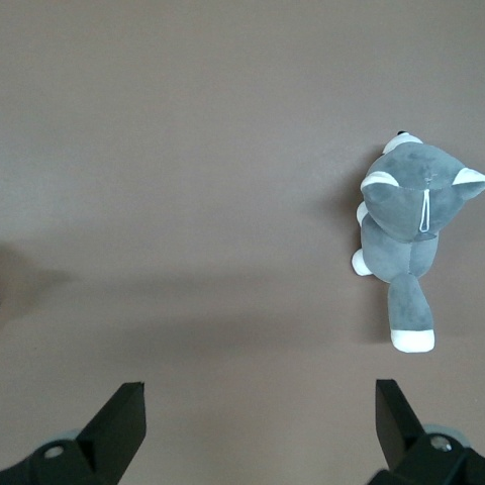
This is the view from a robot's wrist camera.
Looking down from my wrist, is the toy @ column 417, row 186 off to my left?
no
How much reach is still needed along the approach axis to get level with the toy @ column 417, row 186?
around 27.0 cm
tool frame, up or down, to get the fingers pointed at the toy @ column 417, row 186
up
